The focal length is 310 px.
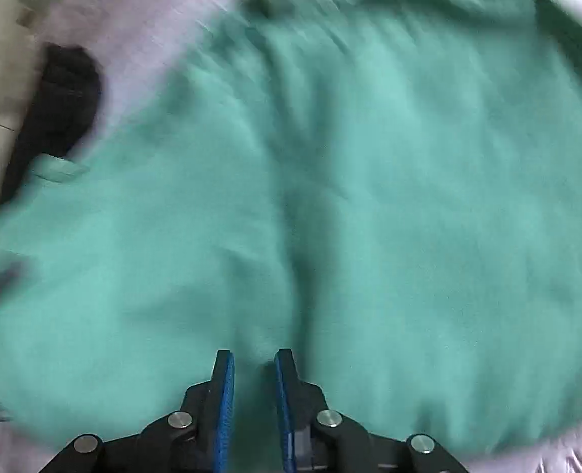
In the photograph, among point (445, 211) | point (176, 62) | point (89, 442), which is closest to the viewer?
point (89, 442)

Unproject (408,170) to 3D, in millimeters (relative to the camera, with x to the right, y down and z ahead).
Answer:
(61, -35, 151)

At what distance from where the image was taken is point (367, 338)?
0.415 feet

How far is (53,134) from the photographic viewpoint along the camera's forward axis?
1.103 feet

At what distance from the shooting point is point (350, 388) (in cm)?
11.8

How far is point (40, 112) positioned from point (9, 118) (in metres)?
1.823

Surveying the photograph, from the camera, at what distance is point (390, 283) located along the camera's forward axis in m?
0.135

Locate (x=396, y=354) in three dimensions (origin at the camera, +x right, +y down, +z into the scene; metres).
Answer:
(0.048, 0.050, 0.123)

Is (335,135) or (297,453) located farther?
(335,135)

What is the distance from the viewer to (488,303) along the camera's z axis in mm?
123

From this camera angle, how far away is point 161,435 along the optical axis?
0.060 m

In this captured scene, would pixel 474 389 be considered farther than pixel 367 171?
No

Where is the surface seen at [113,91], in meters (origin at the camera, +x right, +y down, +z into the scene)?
(-0.260, -0.236, 0.383)

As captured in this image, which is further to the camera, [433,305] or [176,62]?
[176,62]

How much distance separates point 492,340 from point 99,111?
50.2 cm

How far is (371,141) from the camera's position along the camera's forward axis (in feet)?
0.513

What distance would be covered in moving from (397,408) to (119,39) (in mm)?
683

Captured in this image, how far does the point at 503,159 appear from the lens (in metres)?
0.137

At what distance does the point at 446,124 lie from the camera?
0.504ft

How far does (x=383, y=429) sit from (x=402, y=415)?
0.034 ft

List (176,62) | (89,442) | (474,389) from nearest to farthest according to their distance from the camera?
(89,442) → (474,389) → (176,62)

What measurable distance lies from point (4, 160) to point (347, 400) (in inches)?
23.04

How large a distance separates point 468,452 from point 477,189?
0.129 metres
